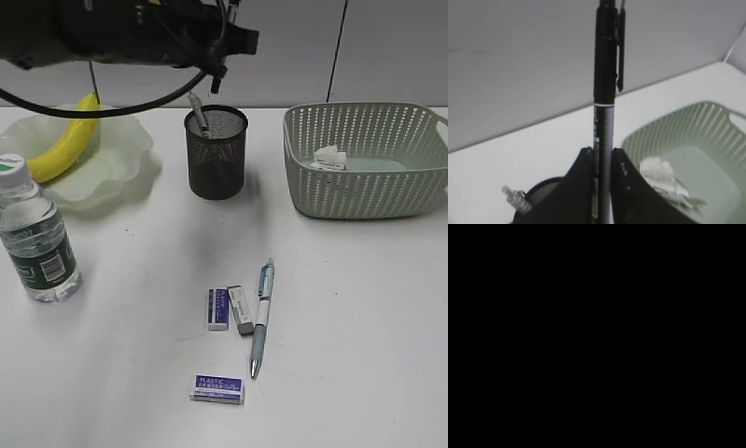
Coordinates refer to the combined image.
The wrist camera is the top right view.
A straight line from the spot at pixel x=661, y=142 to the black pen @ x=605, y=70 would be 29.1 cm long.
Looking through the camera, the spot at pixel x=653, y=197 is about 7.5 cm away.
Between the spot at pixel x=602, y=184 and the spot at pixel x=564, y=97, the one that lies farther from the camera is the spot at pixel x=564, y=97.
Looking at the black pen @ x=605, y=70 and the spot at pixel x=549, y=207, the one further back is the black pen @ x=605, y=70.
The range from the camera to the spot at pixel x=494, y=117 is 34.7 cm.
